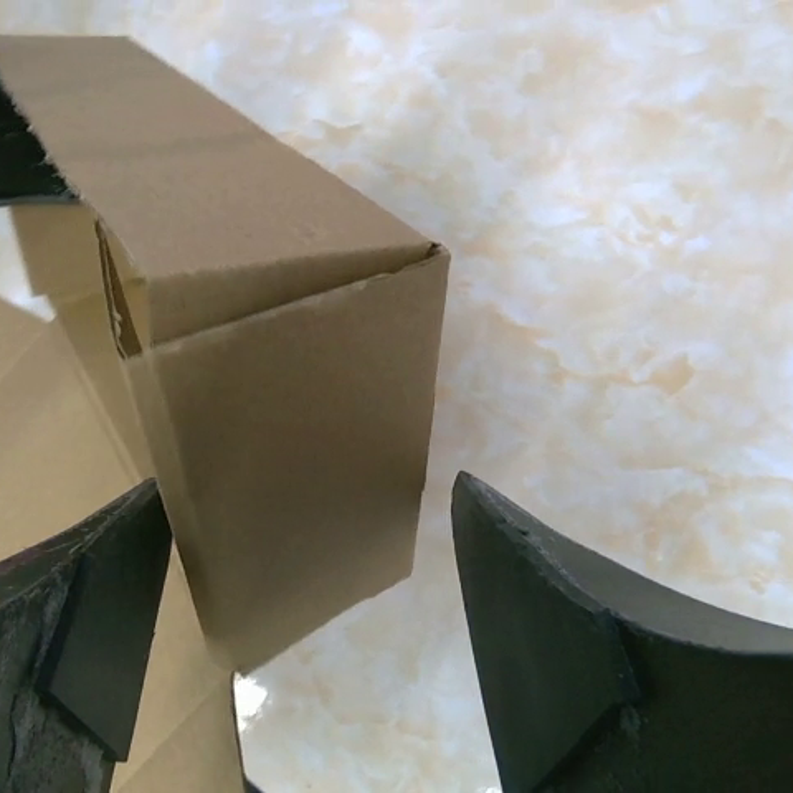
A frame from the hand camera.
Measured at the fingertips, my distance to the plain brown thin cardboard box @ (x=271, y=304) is 2.4 inches.
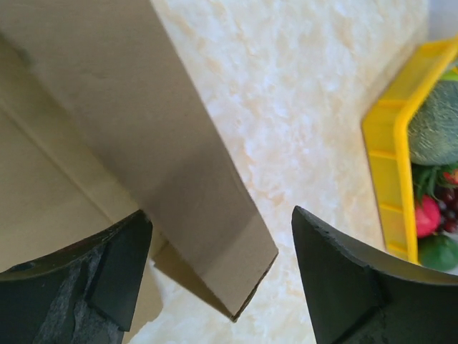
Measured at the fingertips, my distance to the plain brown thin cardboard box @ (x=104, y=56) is 3.6 inches.
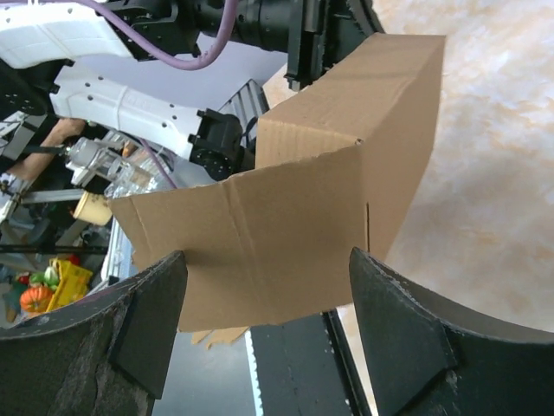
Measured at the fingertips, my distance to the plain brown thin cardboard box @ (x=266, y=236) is 0.4 inches.
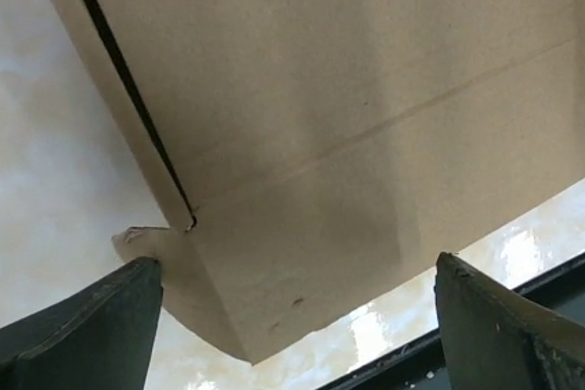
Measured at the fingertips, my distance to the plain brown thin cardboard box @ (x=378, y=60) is 2.3 inches.
